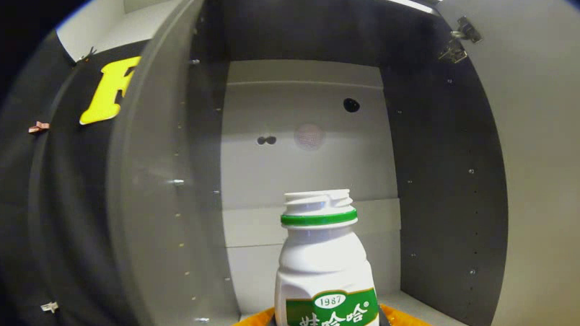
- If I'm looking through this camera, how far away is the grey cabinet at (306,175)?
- about 0.447 meters
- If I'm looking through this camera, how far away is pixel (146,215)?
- about 0.145 meters
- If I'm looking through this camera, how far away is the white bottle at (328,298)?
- about 0.084 meters
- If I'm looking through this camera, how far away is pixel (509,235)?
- about 0.155 meters
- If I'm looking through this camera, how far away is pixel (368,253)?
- about 0.421 meters
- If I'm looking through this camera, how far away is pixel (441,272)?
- about 0.283 meters
